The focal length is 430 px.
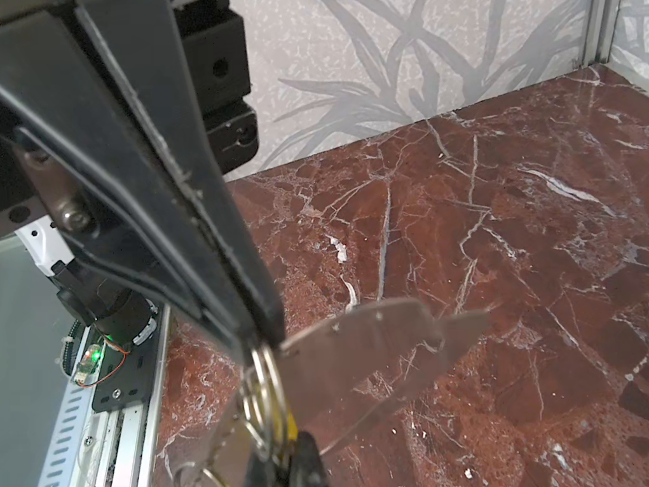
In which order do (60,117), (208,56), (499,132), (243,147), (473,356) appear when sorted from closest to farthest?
(60,117), (208,56), (243,147), (473,356), (499,132)

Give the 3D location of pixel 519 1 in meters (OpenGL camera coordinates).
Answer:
(0.302, 0.358, -0.684)

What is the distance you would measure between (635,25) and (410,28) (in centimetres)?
32.5

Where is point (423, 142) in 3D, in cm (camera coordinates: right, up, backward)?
(15.0, 15.0, -68.1)

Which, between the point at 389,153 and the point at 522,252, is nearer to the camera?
the point at 522,252

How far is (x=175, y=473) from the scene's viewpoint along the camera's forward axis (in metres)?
0.424

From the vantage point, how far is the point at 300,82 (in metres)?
0.709

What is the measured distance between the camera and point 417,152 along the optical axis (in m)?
0.664

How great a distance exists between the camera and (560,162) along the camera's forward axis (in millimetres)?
587

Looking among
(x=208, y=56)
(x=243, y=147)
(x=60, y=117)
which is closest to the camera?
(x=60, y=117)

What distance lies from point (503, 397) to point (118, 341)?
0.418 meters

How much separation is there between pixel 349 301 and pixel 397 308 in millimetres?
382

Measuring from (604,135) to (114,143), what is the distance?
2.213 ft

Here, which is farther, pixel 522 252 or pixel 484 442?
pixel 522 252

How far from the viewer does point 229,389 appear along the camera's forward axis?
1.550 feet

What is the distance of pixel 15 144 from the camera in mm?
89

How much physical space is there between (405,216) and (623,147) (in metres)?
0.284

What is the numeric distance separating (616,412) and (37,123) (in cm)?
45.3

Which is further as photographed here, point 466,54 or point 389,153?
point 466,54

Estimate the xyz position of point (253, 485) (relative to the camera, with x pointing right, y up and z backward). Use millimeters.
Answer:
(-13, -40, -78)

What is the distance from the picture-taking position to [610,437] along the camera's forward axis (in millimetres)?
381

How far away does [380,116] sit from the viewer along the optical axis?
77.4 centimetres

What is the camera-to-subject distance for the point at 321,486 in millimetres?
79
